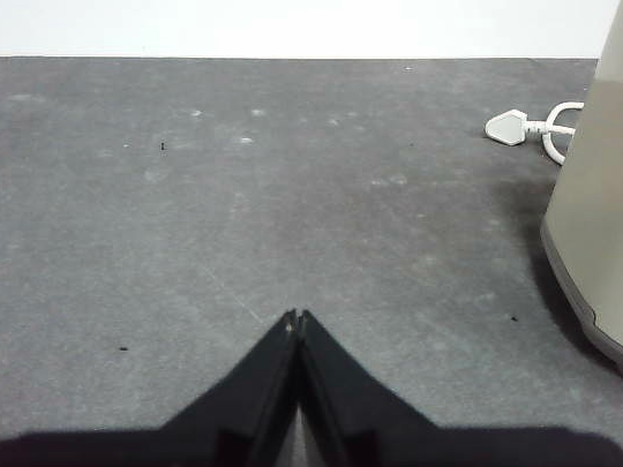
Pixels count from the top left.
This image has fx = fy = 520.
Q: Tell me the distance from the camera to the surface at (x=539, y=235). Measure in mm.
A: 384 mm
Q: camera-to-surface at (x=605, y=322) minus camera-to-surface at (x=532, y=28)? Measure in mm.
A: -486 mm
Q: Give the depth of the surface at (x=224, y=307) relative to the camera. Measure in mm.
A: 303 mm
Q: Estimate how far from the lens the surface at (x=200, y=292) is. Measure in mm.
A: 312 mm
